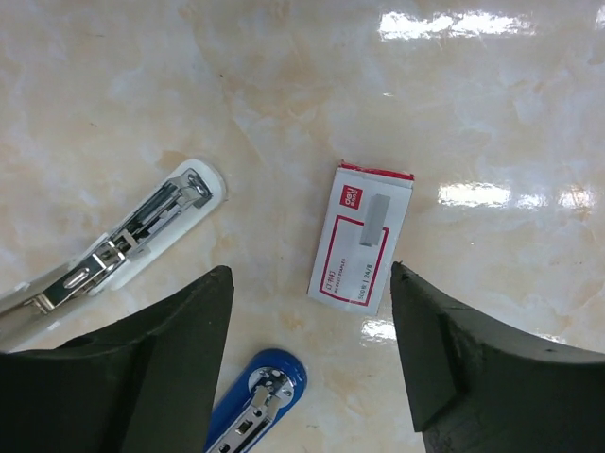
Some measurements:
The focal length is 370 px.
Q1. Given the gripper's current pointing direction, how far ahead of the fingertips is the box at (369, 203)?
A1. 4.3 cm forward.

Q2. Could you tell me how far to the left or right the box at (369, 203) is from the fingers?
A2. My estimate is 2.9 cm to the right.

